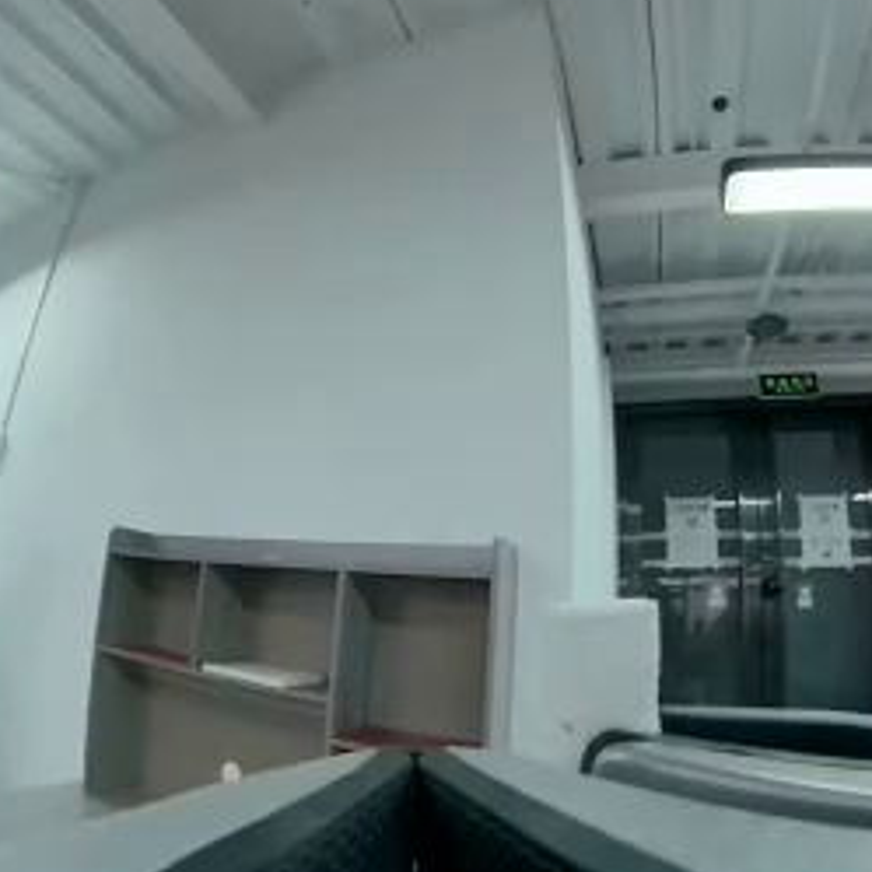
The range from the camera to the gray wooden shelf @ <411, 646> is 902 mm.
